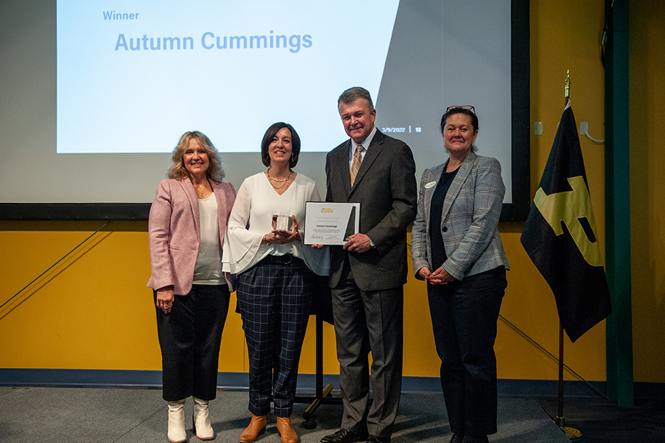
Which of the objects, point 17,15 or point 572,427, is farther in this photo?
point 17,15

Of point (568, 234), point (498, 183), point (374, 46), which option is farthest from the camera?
point (374, 46)

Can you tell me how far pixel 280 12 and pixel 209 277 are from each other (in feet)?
6.04

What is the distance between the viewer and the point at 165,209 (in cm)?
237

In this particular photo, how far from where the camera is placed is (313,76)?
3158 mm

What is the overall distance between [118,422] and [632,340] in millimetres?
3120

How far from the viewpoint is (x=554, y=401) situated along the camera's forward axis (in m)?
3.05

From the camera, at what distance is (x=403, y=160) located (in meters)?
2.28

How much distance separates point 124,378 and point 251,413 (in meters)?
1.14

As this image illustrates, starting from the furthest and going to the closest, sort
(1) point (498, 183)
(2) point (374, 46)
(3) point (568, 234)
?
(2) point (374, 46) → (3) point (568, 234) → (1) point (498, 183)

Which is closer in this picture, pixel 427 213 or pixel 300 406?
pixel 427 213

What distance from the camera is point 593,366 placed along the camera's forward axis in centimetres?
312

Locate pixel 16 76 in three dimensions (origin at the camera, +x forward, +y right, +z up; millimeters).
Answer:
(3395, -2212, 1012)

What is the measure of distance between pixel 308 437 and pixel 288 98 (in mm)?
2035

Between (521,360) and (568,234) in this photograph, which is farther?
(521,360)

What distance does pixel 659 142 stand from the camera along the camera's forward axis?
305cm

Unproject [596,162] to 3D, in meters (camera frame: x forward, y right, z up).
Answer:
(3.11, 1.70, 0.38)

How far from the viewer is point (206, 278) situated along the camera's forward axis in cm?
243

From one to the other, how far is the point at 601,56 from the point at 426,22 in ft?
3.71

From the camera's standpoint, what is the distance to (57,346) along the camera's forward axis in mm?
3412

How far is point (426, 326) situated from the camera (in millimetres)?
3229

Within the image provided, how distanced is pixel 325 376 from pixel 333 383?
0.07m

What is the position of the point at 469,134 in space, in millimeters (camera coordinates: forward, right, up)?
(2180, 617, 393)
